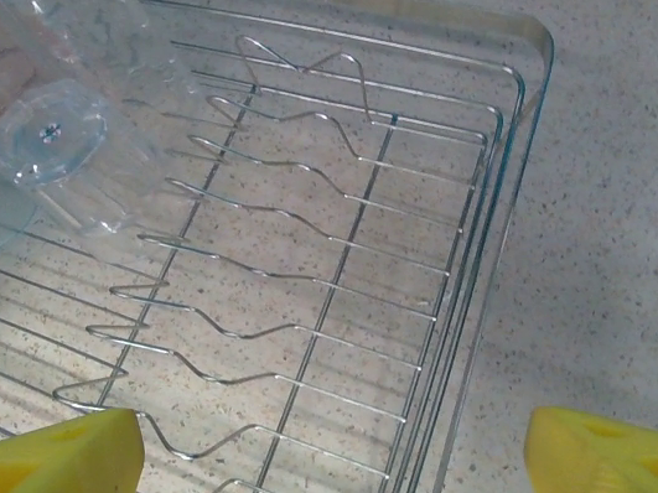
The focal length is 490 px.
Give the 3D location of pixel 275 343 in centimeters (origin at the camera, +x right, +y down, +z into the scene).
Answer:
(-3.5, 6.3, 31.4)

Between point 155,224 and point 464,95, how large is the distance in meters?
0.25

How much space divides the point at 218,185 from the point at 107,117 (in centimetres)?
11.5

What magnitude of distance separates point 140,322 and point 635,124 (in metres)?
0.36

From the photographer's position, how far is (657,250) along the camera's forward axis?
1.005ft

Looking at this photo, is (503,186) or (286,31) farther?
(286,31)

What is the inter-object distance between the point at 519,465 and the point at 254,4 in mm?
415

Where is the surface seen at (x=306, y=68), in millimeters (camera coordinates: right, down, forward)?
(-18, -144, 393)

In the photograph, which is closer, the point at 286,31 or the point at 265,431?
the point at 265,431

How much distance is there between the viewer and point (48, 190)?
252 millimetres

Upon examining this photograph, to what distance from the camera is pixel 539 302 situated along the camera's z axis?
303 millimetres

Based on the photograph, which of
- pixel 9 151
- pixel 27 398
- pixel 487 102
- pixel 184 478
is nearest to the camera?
pixel 9 151

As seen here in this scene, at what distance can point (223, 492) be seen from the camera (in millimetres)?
284

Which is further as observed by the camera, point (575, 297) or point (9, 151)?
point (575, 297)

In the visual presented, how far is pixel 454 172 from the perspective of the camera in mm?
345

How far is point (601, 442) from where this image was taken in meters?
0.07

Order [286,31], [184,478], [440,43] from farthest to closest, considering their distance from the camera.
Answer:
[286,31] → [440,43] → [184,478]

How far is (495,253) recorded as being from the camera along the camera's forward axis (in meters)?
0.32

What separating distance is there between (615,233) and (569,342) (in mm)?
81

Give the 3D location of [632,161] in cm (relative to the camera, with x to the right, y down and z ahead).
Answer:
(20.8, -5.8, 33.2)

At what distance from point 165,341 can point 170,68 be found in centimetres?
19.0

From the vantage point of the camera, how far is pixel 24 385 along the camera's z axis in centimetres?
32.1

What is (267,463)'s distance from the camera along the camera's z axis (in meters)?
0.28
